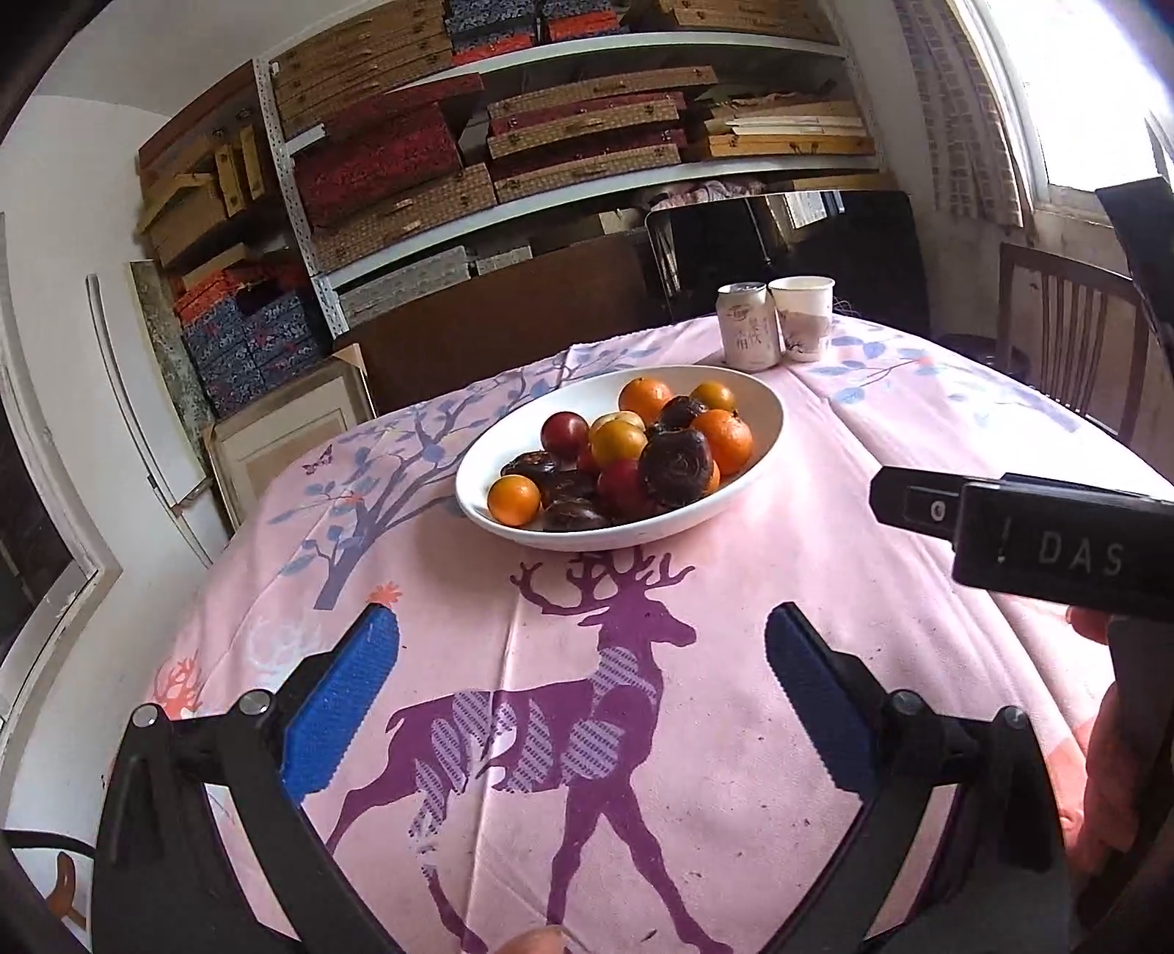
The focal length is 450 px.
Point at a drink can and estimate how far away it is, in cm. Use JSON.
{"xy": [747, 326], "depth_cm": 42.3}
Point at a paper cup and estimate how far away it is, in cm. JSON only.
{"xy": [802, 316], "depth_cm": 40.3}
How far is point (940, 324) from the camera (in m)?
1.14
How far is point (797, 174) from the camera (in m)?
1.08
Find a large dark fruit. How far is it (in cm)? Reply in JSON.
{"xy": [676, 456], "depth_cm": 23.8}
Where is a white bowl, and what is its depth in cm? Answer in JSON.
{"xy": [763, 410], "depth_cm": 32.3}
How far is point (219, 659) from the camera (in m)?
0.25
